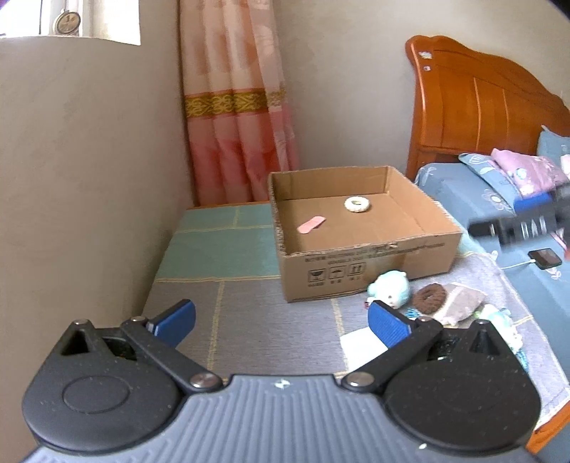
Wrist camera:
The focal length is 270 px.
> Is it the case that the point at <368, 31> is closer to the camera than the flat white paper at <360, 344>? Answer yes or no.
No
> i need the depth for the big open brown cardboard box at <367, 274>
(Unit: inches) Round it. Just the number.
12
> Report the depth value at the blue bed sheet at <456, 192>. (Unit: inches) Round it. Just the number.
32
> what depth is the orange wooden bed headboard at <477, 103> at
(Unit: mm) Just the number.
896
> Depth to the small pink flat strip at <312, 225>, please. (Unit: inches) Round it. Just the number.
17
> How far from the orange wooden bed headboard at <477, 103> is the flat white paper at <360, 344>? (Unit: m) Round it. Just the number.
1.32
